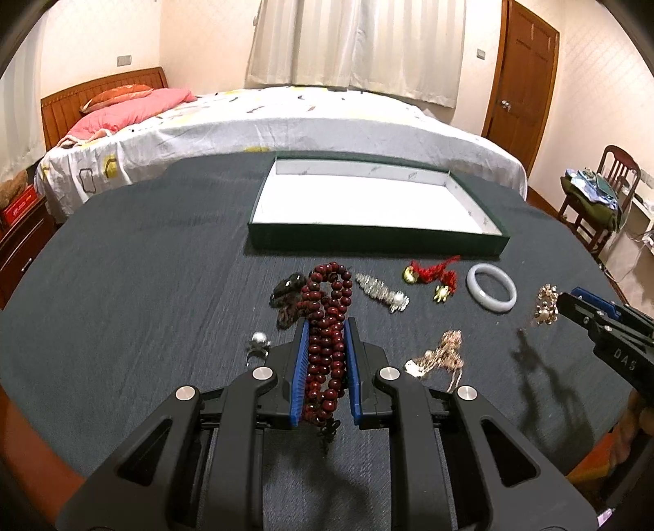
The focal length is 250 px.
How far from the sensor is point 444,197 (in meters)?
0.40

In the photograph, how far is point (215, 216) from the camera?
310 mm

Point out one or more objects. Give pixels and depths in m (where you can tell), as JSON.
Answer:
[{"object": "dark worktop", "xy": [123, 266], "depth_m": 0.230}, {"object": "dark red bead strand", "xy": [327, 351]}]

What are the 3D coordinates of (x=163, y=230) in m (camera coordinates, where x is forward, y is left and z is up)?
(0.282, 0.217, 0.044)

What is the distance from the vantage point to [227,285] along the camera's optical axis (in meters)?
0.23

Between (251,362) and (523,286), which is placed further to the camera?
(523,286)

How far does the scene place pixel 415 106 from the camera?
64.34 inches

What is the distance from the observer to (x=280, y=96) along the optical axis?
102.7 centimetres

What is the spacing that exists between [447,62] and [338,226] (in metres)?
2.09

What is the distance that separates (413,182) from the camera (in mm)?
430

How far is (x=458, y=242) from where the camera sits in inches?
10.78

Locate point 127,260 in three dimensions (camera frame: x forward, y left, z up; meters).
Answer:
(0.237, 0.244, 0.004)

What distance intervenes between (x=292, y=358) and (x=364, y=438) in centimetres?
10.1

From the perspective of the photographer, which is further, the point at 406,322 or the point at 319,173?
the point at 319,173

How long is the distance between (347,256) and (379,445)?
0.614 ft

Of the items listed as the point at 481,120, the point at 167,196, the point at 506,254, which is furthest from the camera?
the point at 481,120

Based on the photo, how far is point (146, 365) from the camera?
154 millimetres

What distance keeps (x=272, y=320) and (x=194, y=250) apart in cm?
13.4
